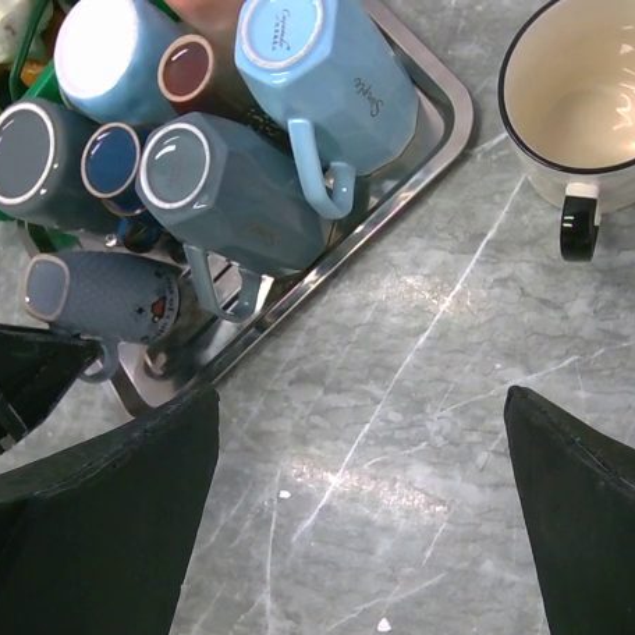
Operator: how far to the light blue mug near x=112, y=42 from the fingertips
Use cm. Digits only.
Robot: 32.6
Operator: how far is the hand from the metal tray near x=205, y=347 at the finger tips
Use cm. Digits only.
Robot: 29.2
